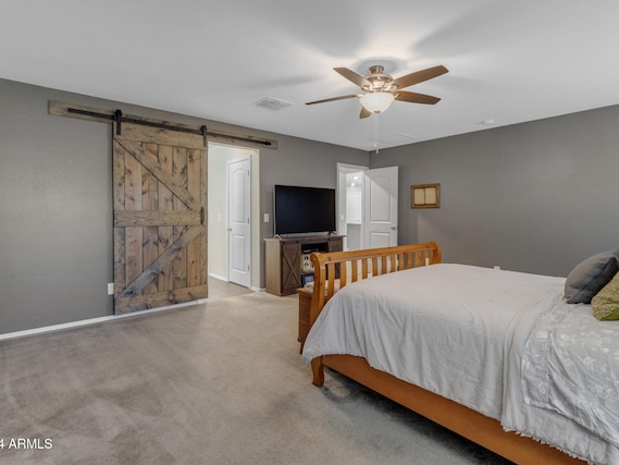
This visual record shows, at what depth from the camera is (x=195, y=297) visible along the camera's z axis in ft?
15.1

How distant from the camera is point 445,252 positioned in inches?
218

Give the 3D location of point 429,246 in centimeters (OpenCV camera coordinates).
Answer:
(132, 16, 360)

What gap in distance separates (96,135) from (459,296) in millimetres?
4060

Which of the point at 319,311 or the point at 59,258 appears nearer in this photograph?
the point at 319,311

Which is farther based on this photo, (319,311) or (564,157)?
(564,157)

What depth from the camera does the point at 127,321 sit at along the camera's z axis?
12.7 feet

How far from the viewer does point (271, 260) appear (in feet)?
16.8

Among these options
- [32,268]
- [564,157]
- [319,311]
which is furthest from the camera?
[564,157]

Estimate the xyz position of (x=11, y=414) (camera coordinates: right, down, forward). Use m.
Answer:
(-1.85, 1.13, 2.14)

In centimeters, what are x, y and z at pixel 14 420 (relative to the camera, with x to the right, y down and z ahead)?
(-177, 114, 207)

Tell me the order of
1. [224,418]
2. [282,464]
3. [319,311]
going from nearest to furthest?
1. [282,464]
2. [224,418]
3. [319,311]

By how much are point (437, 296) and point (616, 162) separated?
3.61 m

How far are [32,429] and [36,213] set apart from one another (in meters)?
2.34

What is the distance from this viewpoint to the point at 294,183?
5.61m

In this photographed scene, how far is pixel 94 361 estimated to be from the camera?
2.87 meters

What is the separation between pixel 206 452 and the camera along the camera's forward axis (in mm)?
1769

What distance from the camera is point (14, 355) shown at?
9.81 feet

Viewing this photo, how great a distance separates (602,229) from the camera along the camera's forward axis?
3.94 meters

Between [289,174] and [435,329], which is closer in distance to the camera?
[435,329]

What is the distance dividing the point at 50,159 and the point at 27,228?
2.42 feet

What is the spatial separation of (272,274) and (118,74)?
3.12 m

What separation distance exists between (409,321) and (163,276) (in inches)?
136
